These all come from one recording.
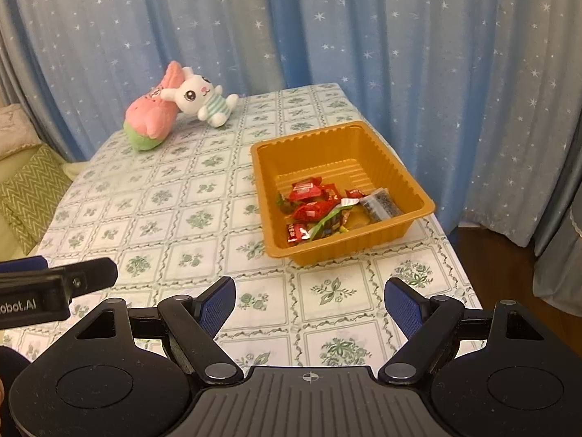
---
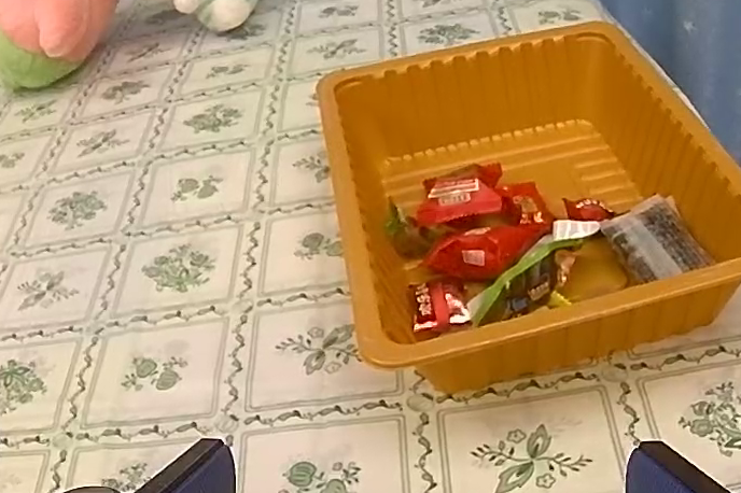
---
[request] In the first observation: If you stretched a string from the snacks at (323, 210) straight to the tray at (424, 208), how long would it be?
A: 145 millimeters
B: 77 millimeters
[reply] A
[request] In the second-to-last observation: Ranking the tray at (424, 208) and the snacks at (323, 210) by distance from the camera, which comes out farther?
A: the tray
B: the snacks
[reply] B
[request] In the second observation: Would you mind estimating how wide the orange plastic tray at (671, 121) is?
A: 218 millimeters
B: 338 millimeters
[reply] A
